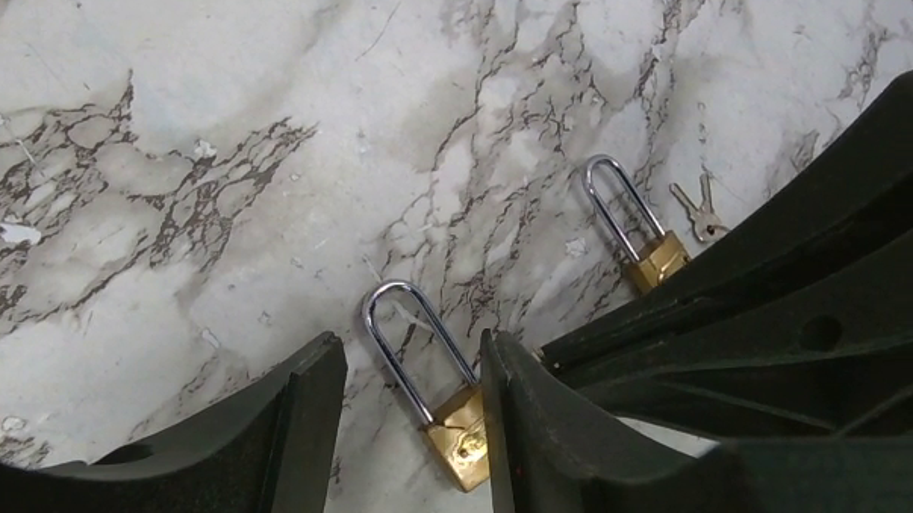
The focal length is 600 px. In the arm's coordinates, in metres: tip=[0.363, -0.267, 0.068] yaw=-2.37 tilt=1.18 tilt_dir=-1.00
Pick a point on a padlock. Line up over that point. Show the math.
Padlock: pixel (456, 427)
Going straight down, the gripper lands at: (347, 363)
Gap right in the image: about 0.034 m
Gap up in the image: about -0.021 m
Image right, in the arm's axes = (cos(yaw), sin(yaw)) = (cos(-2.37), sin(-2.37)) = (-0.717, -0.697)
Image up, in the arm's axes = (-sin(yaw), cos(yaw)) = (0.697, -0.717)
Move = gap right * image right + gap up * image up = 0.034 * (-0.717, -0.697) + (-0.021) * (0.697, -0.717) = (-0.039, -0.009) m
New position = tip + move = (0.363, -0.267) + (-0.039, -0.009) = (0.324, -0.276) m
Length of the move = sqrt((-0.039)^2 + (-0.009)^2) = 0.040 m
Lined up before the move (within 0.02 m)? 0.040 >= 0.02, so no
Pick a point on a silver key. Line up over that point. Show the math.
Silver key: pixel (709, 227)
Going straight down, the gripper lands at: (347, 363)
Gap right in the image: about 0.175 m
Gap up in the image: about 0.071 m
Image right, in the arm's axes = (cos(yaw), sin(yaw)) = (cos(-2.37), sin(-2.37)) = (-0.717, -0.697)
Image up, in the arm's axes = (-sin(yaw), cos(yaw)) = (0.697, -0.717)
Move = gap right * image right + gap up * image up = 0.175 * (-0.717, -0.697) + 0.071 * (0.697, -0.717) = (-0.076, -0.173) m
New position = tip + move = (0.363, -0.267) + (-0.076, -0.173) = (0.287, -0.440) m
Length of the move = sqrt((-0.076)^2 + (-0.173)^2) = 0.189 m
Lined up before the move (within 0.02 m)? 0.189 >= 0.02, so no
